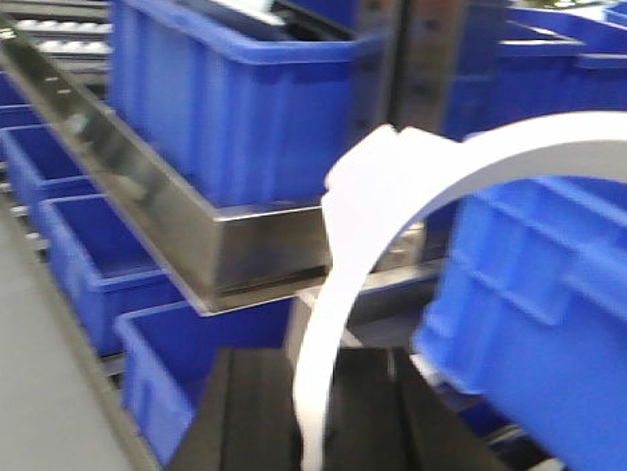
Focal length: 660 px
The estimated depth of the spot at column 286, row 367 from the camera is 106 millimeters.
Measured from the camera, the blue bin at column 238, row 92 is 572 millimeters away.
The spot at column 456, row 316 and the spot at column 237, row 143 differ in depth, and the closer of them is the spot at column 456, row 316.
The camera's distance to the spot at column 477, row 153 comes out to 111 millimeters.
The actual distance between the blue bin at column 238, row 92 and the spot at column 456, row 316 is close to 268 millimeters.
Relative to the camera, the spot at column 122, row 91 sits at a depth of 784 millimeters.
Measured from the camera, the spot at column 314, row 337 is 104 millimeters away.
